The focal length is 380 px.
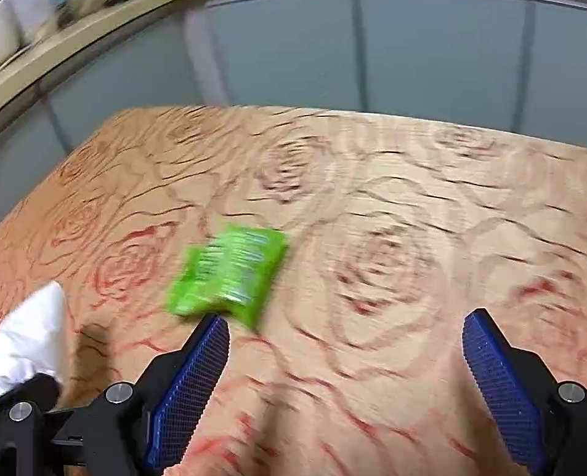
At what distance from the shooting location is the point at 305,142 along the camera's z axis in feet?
0.998

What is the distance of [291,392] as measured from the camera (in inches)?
6.50

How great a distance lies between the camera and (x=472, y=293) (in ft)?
0.587

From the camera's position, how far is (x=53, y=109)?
545mm

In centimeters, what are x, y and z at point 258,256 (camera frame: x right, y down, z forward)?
(-1.9, 1.0, 20.8)

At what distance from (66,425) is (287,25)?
0.849 metres

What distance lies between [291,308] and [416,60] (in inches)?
27.79

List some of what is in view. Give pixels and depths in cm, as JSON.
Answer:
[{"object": "green wrapper", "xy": [225, 276], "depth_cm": 19.4}, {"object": "table", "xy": [564, 248], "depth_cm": 18.3}]

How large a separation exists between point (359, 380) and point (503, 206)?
144 mm

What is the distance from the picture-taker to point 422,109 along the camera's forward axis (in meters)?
0.789

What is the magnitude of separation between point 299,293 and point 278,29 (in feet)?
2.450

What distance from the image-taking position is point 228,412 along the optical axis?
16.3 centimetres

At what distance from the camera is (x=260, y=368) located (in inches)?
6.95

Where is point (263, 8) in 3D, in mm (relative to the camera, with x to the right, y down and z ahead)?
(-82, -508, 734)

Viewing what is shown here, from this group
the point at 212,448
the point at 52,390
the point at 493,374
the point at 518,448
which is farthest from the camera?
the point at 212,448

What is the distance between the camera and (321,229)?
23.2 cm

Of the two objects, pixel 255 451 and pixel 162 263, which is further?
pixel 162 263

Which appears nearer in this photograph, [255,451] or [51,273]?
[255,451]
